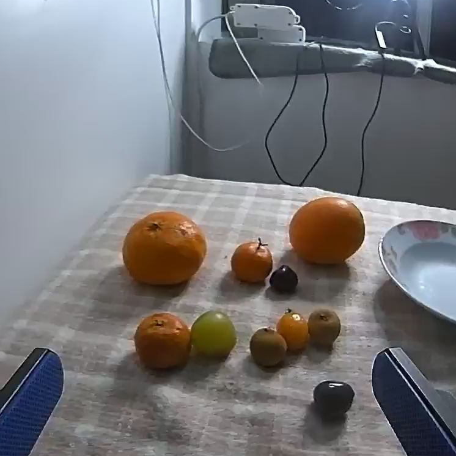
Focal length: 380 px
Give me the signed offset of the green grape from the camera along each of the axes x forward, y left, z up, in meters.
(0.251, 0.003, -0.060)

